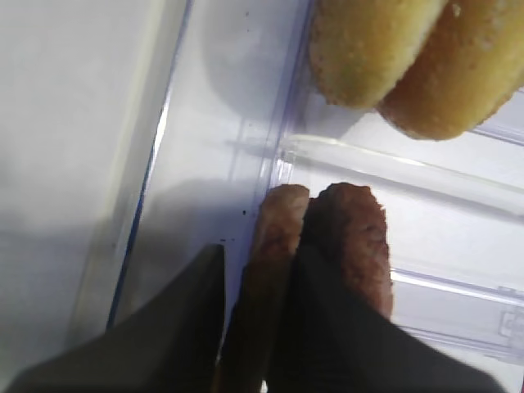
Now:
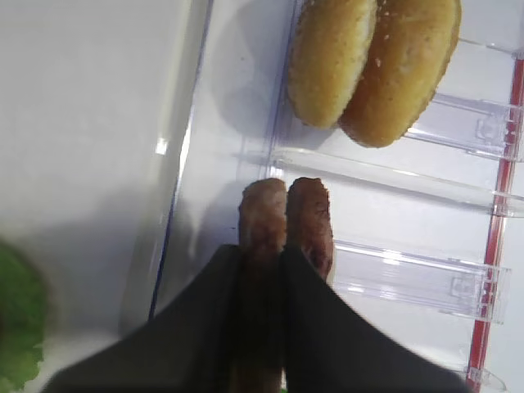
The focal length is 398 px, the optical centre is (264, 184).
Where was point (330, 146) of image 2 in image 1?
[357, 136]
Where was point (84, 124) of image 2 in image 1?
[24, 90]
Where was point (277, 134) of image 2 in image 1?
[288, 117]
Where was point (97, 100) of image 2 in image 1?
[43, 58]
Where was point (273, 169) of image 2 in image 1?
[280, 162]
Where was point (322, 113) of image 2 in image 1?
[364, 85]
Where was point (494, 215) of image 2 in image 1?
out of view
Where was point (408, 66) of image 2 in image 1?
[507, 15]
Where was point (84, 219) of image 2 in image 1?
[20, 220]
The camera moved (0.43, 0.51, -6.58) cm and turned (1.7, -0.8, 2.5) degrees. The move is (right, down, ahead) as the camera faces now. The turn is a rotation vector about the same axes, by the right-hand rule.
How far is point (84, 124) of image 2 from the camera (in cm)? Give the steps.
Same point in image 1: (24, 90)
Lens distortion: small
Corrected for the turn = (24, 90) rotated by (-1.7, 0.8, -2.5) degrees = (29, 113)
Parallax in x = 29 - 84 = -55 px
Pixels from centre = 29 - 264 = -235 px
Depth = (focal length × move right - pixels from centre × move ahead) / parallax = (398 × 0.43 - (-235) × (-6.58)) / (-55) = (171.14 - 1546.3) / (-55) = -1375.16 / (-55) = 25.0 cm
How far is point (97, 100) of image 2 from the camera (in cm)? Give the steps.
Same point in image 1: (43, 58)
Lens distortion: small
Corrected for the turn = (43, 58) rotated by (-1.7, 0.8, -2.5) degrees = (47, 81)
Parallax in x = 47 - 97 = -50 px
Pixels from centre = 47 - 264 = -217 px
Depth = (focal length × move right - pixels from centre × move ahead) / parallax = (398 × 0.43 - (-217) × (-6.58)) / (-50) = (171.14 - 1427.86) / (-50) = -1256.72 / (-50) = 25.1 cm
